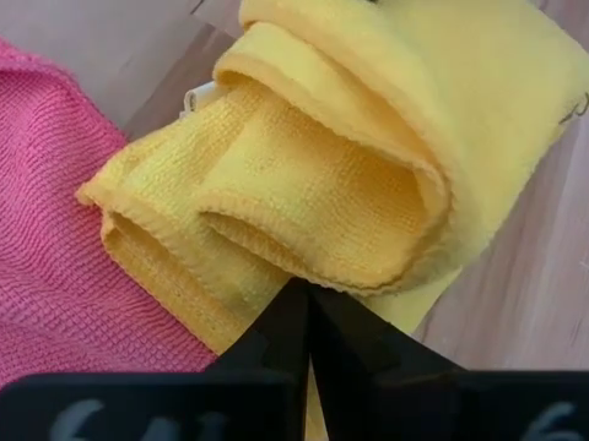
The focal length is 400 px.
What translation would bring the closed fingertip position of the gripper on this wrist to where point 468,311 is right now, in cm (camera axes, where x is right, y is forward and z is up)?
(5.7, 3.1, -1.1)

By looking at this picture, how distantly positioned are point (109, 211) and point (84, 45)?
9.2cm

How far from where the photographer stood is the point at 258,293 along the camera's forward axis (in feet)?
0.319

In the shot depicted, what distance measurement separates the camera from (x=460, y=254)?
8.9 centimetres

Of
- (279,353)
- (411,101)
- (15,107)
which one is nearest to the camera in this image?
(279,353)

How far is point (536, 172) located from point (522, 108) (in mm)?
87

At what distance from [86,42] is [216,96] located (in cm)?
8.3

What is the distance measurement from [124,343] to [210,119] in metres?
0.061

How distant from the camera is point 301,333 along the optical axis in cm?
7.1

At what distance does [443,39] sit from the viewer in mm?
101

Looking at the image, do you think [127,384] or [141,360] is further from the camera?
[141,360]

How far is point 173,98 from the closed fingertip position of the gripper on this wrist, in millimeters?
91

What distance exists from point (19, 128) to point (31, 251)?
4.3cm

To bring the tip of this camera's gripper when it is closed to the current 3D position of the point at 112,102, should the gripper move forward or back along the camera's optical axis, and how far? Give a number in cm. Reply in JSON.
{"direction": "forward", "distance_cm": 3.2}

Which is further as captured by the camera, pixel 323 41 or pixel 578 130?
pixel 578 130

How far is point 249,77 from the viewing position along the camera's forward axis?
3.95 inches

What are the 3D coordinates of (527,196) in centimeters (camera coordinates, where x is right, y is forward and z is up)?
(9.4, 16.7, 1.0)

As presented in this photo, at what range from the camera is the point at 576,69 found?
0.110 metres

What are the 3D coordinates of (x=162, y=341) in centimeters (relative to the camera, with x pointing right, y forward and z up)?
(-3.5, 10.1, -3.2)

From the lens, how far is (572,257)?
0.160 m

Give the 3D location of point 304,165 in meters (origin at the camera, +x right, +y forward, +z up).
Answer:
(0.002, 0.092, 0.013)

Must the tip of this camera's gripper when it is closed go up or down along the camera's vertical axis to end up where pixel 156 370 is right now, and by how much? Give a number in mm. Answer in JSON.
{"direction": "down", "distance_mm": 18}

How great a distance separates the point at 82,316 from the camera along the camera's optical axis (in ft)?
0.317

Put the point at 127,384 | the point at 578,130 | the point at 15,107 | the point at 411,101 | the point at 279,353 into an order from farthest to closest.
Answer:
the point at 578,130, the point at 15,107, the point at 411,101, the point at 279,353, the point at 127,384

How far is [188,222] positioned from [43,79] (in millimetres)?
81

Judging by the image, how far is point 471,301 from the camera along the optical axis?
0.143 m
